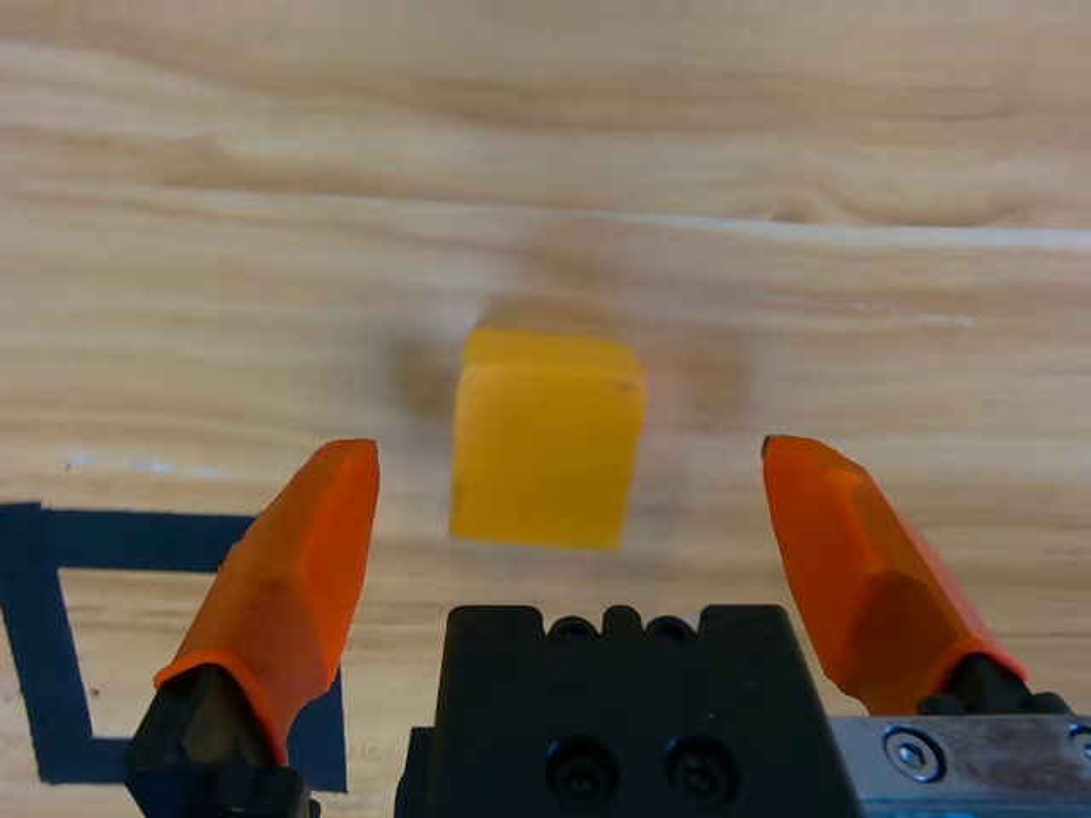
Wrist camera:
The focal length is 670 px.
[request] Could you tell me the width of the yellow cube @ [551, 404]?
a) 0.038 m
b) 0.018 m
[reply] a) 0.038 m
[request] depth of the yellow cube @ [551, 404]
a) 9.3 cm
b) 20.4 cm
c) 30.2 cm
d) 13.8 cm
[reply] d) 13.8 cm
